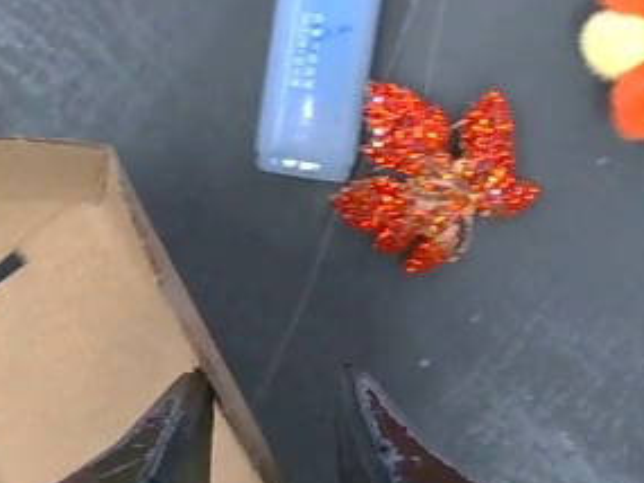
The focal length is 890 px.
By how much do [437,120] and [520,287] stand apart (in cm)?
4.6

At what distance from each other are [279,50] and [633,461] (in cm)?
13.0

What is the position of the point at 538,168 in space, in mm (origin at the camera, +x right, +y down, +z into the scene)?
(51, -17, 213)

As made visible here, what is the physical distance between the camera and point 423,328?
8.57 inches

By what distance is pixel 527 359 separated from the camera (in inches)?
8.50

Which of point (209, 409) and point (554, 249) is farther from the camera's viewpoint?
point (554, 249)

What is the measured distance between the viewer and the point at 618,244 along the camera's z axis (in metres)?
0.21

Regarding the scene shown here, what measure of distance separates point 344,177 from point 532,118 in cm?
4.7

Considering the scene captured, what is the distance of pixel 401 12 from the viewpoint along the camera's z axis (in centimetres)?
21.4

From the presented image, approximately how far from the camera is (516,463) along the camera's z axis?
0.22 meters

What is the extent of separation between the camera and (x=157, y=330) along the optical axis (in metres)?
0.21

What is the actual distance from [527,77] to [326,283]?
0.225 feet

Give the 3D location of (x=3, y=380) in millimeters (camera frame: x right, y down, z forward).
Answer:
(-80, 35, 218)

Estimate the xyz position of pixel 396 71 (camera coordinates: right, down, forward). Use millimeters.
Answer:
(18, -41, 214)

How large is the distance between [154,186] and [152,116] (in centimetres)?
1.7

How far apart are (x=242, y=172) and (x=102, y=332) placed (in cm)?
5.2

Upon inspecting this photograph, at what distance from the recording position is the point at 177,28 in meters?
0.22

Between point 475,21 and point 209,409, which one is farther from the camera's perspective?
point 475,21

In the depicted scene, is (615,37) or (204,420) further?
(615,37)

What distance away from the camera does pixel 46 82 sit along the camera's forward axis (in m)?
0.22

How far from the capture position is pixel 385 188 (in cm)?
20.9
